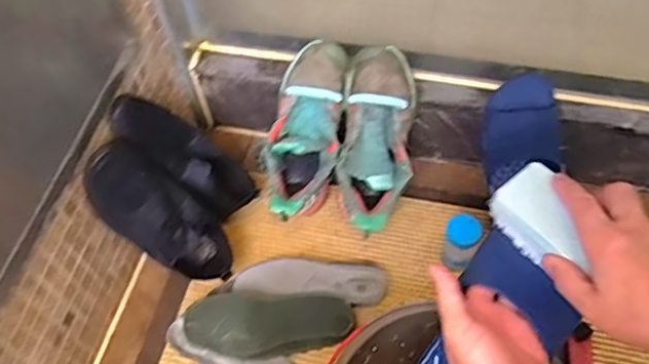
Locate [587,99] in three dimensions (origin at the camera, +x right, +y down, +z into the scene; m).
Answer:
(0.404, -0.126, 0.898)

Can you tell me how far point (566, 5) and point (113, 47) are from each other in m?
0.95

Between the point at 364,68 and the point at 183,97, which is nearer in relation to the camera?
the point at 364,68

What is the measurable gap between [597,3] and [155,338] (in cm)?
110.0

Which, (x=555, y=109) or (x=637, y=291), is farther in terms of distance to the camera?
(x=555, y=109)

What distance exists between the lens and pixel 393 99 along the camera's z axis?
0.87 m

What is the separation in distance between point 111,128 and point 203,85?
260mm

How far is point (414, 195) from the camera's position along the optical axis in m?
0.99

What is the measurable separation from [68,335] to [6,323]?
13.4 cm

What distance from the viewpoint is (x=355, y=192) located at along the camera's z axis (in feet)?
2.88

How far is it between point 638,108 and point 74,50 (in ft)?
2.64

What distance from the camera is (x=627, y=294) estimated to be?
0.42 meters

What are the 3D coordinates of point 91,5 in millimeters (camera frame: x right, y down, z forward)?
(-286, -217, 716)

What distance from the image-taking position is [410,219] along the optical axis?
0.96m

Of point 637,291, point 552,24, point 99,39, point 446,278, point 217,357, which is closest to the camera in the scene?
point 637,291

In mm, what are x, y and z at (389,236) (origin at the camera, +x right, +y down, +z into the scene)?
(106, 88, 949)

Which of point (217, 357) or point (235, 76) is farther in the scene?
point (235, 76)

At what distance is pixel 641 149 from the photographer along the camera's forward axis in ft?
2.97

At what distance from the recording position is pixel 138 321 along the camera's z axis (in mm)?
914

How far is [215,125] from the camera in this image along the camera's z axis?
1.09 meters

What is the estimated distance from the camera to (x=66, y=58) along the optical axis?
2.238 feet

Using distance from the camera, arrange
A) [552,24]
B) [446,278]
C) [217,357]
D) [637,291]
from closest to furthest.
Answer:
1. [637,291]
2. [446,278]
3. [217,357]
4. [552,24]

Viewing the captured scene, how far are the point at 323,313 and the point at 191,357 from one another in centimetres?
20.3
